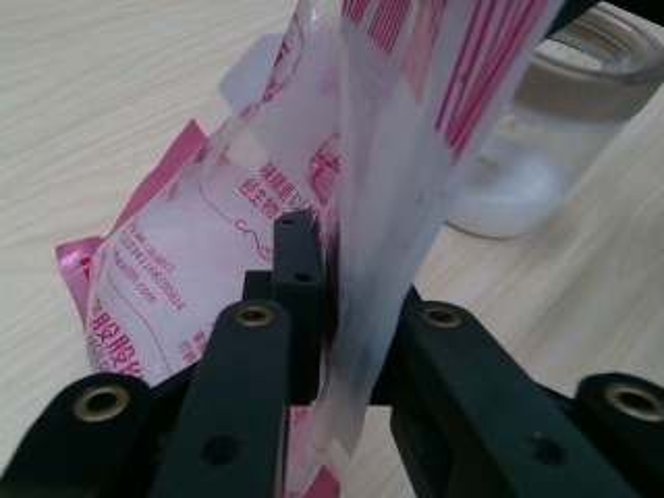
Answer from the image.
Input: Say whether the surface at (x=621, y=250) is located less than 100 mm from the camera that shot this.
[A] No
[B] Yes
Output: [A]
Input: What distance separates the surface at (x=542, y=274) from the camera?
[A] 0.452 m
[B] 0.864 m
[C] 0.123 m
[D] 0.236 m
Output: [D]
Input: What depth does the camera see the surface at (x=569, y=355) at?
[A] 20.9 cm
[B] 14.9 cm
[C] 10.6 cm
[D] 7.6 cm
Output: [A]
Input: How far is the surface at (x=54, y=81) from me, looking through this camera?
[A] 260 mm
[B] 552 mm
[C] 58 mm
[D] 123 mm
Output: [A]
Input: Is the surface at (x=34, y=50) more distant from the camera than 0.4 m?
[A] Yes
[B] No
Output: [B]
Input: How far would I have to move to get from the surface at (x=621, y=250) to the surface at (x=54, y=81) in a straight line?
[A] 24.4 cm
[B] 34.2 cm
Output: [B]
